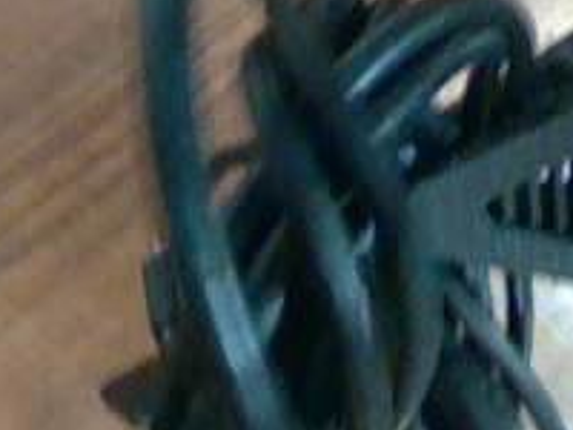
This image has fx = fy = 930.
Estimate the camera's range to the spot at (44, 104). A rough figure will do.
353mm
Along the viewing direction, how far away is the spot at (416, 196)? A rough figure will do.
160mm
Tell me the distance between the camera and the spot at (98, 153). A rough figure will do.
357mm
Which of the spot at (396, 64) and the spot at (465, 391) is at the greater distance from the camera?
The spot at (465, 391)
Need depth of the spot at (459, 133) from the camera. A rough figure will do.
165mm
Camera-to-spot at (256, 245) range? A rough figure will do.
132mm
